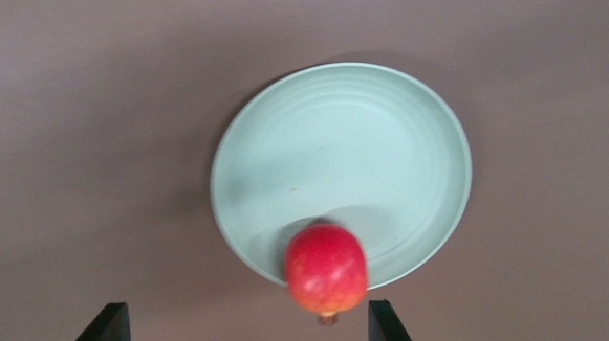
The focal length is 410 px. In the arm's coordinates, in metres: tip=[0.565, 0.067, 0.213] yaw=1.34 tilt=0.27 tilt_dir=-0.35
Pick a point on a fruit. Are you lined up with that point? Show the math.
Fruit: at (326, 263)
Where the gripper would land: (268, 137)
Error right in the image ≈ 0.050 m
Error up in the image ≈ -0.097 m
Image right, in the arm's axes = (cos(yaw), sin(yaw)) = (cos(1.34), sin(1.34)) = (0.229, 0.973)
Image up, in the arm's axes = (-sin(yaw), cos(yaw)) = (-0.973, 0.229)
Move = error right × image right + error up × image up = 0.050 × (0.229, 0.973) + (-0.097) × (-0.973, 0.229) = (0.106, 0.026) m
New position = tip + move = (0.565, 0.067) + (0.106, 0.026) = (0.671, 0.093) m
Distance to move = √(0.106² + 0.026²) = 0.109 m
Lined up (within 0.02 m)? 0.109 ≥ 0.02, so no
